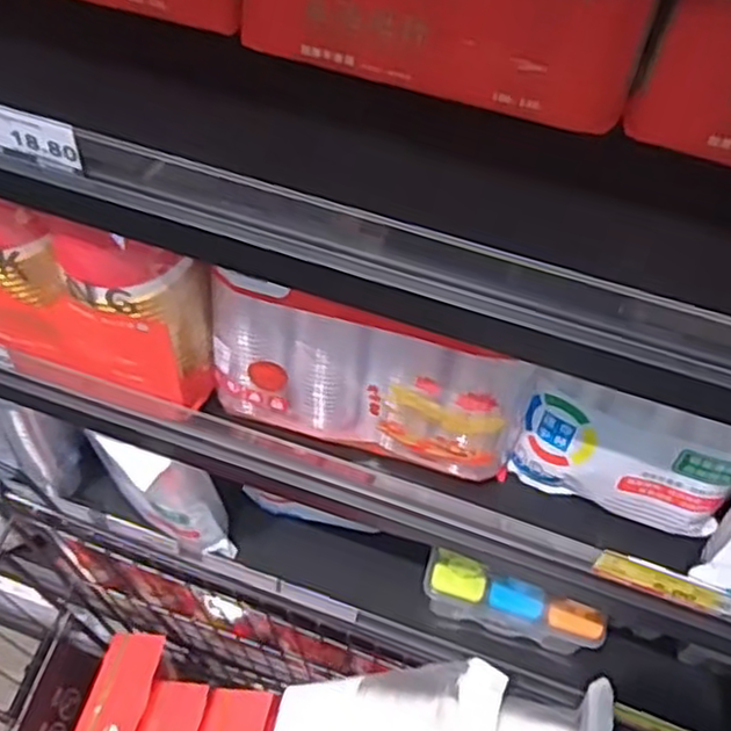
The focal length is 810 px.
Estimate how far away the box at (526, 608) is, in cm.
88.3
